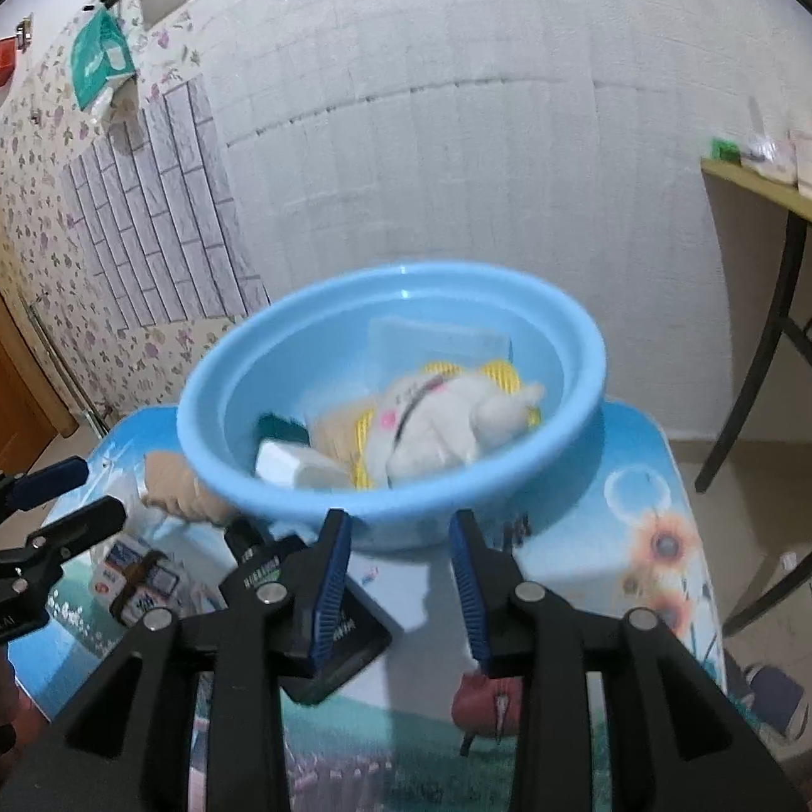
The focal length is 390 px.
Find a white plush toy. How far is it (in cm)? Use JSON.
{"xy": [430, 424], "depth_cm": 16.5}
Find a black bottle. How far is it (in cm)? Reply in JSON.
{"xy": [360, 637], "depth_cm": 15.7}
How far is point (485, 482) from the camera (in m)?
0.128
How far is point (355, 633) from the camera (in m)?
0.159
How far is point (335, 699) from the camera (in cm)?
15.2
